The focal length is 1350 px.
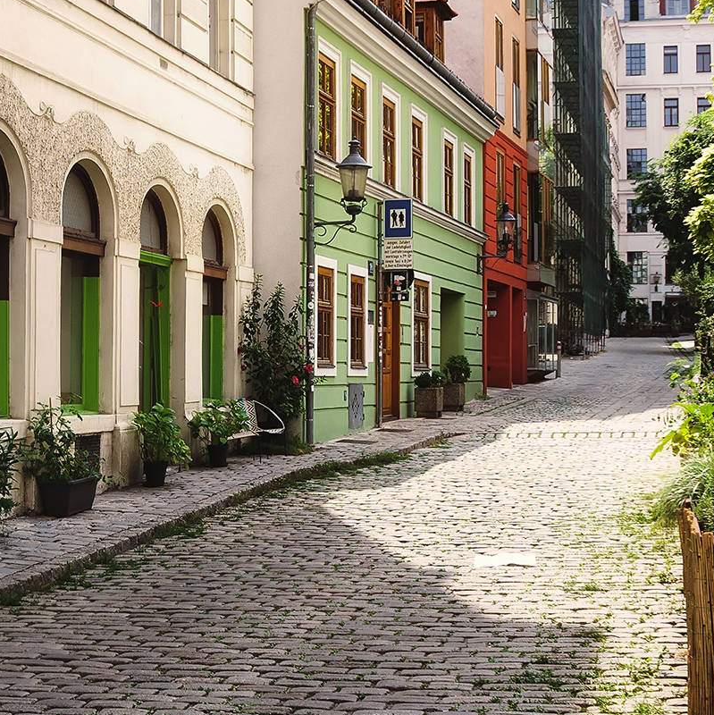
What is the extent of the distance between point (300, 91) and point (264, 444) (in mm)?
5014

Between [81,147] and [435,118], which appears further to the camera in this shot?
[435,118]

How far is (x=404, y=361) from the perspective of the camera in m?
25.9

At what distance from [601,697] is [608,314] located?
2524 inches

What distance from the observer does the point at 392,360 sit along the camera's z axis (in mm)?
25532

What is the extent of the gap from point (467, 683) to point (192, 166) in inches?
445

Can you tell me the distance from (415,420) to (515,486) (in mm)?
10647

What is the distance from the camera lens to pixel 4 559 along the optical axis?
33.6 ft

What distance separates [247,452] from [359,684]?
11.9 meters

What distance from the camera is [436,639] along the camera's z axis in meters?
7.67

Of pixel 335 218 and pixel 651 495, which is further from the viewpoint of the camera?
pixel 335 218

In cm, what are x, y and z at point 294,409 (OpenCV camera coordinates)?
(-86, 73, 1891)

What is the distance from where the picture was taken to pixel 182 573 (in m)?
10.1

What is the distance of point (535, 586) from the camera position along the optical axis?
908cm

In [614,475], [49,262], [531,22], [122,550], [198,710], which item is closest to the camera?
[198,710]

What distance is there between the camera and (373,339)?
2326cm

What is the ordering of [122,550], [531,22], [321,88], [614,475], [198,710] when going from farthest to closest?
[531,22] > [321,88] > [614,475] > [122,550] > [198,710]

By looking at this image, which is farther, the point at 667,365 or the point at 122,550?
the point at 667,365

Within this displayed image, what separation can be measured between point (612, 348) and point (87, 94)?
52481mm

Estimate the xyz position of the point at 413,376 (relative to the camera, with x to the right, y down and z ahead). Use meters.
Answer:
(1.11, 0.38, 26.45)

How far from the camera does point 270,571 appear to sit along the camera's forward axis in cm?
1005

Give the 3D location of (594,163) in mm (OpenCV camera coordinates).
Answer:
(9731, -7955, 54784)

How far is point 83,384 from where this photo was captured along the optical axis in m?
14.5
